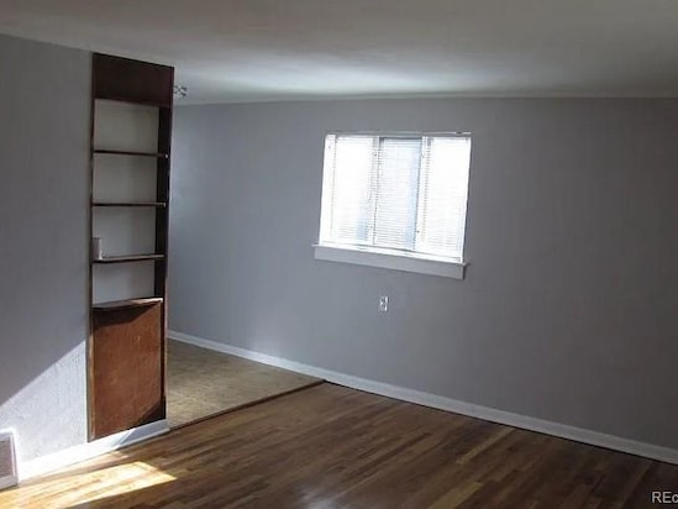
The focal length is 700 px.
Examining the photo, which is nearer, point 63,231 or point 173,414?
point 63,231

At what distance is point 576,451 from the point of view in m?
4.19

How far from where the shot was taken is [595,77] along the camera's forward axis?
3619mm

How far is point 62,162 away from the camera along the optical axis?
3473mm

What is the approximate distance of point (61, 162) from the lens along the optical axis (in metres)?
3.47

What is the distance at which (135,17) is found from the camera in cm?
278

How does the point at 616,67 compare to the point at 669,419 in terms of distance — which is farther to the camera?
the point at 669,419

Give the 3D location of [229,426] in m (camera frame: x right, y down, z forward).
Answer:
(-0.68, 1.06, 4.28)

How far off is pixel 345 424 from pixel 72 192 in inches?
86.4

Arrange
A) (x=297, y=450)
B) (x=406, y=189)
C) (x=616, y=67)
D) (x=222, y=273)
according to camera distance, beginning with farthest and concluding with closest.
(x=222, y=273)
(x=406, y=189)
(x=297, y=450)
(x=616, y=67)

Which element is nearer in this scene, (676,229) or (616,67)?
(616,67)

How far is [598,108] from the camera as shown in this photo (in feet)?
13.8

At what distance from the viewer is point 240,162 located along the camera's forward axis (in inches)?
228

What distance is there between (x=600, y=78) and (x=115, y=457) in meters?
3.27

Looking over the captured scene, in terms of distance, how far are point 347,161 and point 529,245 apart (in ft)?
5.13

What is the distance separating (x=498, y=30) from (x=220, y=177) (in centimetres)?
370

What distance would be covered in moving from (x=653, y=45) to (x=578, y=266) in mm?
1851

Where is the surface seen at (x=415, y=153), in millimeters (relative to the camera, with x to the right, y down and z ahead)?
(548, -720, 4974)

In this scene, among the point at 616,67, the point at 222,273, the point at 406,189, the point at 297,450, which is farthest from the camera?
the point at 222,273

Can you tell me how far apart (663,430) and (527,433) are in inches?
31.5

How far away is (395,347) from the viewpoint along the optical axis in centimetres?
509

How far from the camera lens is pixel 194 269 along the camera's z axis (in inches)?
244

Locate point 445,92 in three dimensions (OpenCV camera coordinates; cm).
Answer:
(70, -107, 458)
